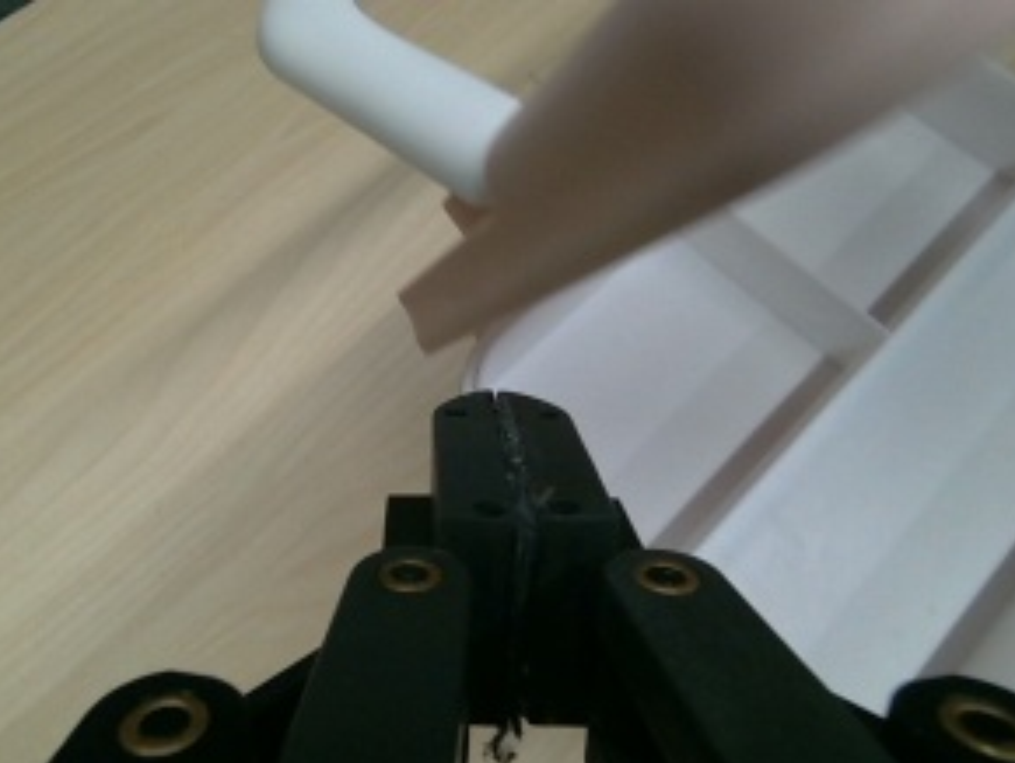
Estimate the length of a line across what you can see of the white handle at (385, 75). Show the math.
True size ≈ 1.8 cm
Opposite edges: (354, 129), (404, 44)
Size in pixels = √((404 - 354)² + (129 - 44)²) = 99 px
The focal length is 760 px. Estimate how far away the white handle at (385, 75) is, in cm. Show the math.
Depth = focal length · true size / size in pixels = 760 · 1.8 / 99 = 13.8 cm
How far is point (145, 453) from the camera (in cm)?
32.7
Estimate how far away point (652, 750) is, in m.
0.071
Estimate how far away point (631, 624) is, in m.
0.068
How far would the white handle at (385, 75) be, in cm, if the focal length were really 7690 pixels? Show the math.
Depth = focal length · true size / size in pixels = 7690 · 1.8 / 99 = 139.8 cm
